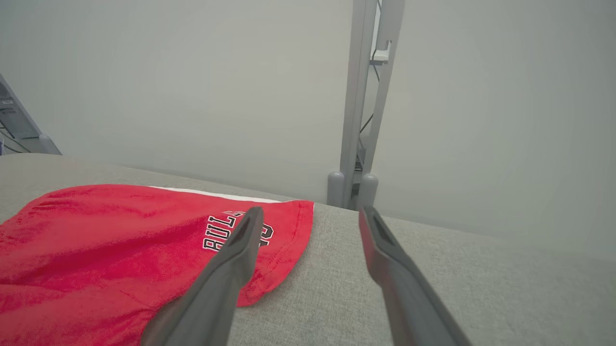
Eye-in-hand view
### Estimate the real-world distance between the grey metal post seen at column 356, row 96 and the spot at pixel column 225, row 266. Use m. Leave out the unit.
0.396

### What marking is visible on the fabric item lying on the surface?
The fabric bears dark lettering with a pale outline that appears to read "BULLS".

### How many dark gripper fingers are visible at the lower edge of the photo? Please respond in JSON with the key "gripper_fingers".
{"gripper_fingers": 2}

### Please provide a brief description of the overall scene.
A piece of fabric lies on the left side of a grey surface, in front of a plain, pale backdrop. Metal uprights with cables stand behind the surface, and part of a gripper is visible in the foreground.

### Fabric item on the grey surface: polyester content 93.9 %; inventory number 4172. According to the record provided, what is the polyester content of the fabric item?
93.9 %

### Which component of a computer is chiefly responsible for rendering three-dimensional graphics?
The graphics processing unit (GPU)

